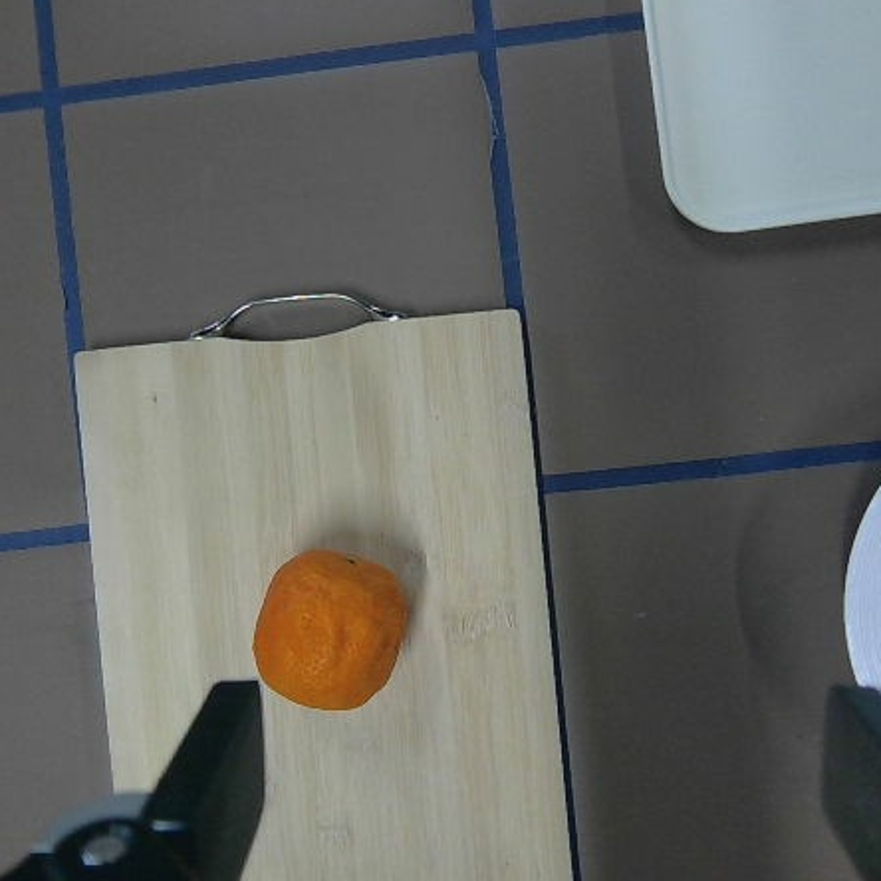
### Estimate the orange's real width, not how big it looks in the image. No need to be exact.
The orange is approximately 0.07 m in width.

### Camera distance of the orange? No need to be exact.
Seen from the camera, the orange lies at a depth of 0.43 m.

